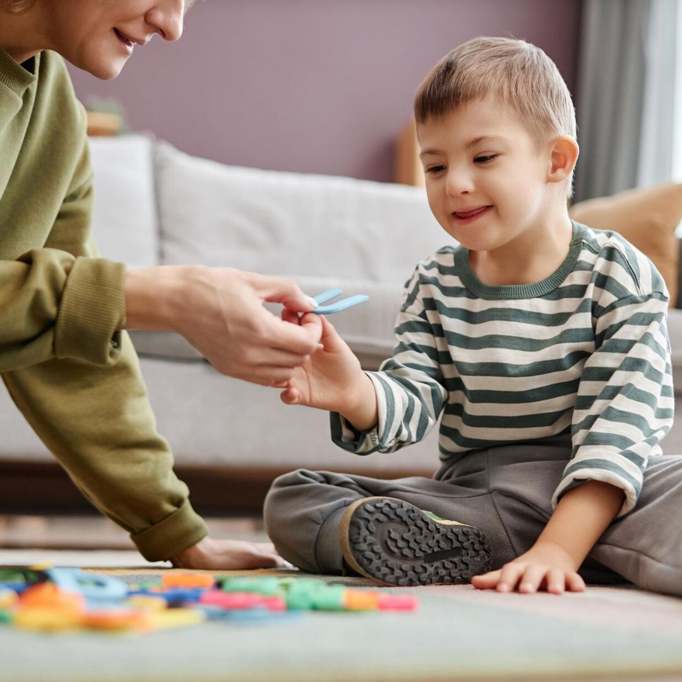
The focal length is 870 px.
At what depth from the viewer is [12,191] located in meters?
1.04

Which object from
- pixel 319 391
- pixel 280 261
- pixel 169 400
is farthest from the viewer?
pixel 280 261

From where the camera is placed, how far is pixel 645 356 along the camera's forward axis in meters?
0.94

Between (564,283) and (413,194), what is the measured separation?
158cm

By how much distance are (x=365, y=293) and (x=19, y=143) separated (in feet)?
2.83

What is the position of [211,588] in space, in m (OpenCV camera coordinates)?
(-0.10, 0.18, 0.65)

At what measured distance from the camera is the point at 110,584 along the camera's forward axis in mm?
595

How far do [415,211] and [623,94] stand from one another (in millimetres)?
1556

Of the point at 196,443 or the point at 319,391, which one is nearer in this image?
the point at 319,391

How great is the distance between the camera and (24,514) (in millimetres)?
1922

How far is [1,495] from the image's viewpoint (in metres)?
2.13

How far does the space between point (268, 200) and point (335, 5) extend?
5.11 feet

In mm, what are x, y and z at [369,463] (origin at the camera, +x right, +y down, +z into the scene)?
(57, 244, 1744)

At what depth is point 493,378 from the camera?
3.38 feet

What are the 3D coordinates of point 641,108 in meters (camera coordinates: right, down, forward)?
(1.21, -0.94, 3.52)

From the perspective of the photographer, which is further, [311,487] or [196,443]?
[196,443]

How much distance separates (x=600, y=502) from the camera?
87 centimetres

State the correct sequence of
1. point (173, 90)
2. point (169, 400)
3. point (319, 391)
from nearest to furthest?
point (319, 391), point (169, 400), point (173, 90)

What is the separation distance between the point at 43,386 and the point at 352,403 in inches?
14.6

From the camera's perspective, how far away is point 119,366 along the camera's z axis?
3.42ft

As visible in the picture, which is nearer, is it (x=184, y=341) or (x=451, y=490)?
(x=451, y=490)

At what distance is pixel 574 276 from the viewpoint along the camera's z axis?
1.03 m

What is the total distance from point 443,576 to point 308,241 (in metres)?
1.69
